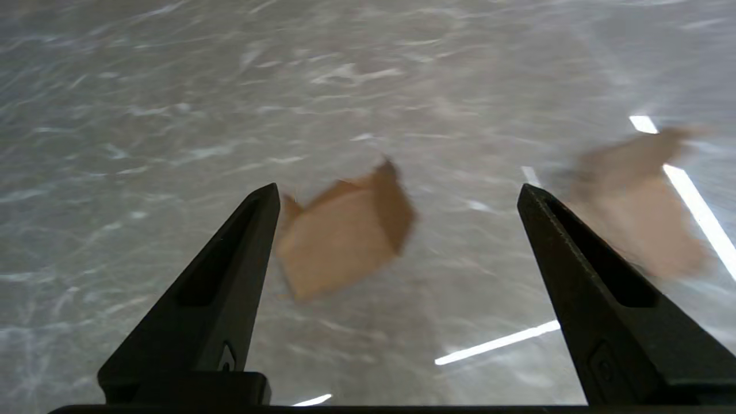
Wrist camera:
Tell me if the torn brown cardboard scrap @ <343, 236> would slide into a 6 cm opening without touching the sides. no
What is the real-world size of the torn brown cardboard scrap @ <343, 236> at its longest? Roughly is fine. 11 cm
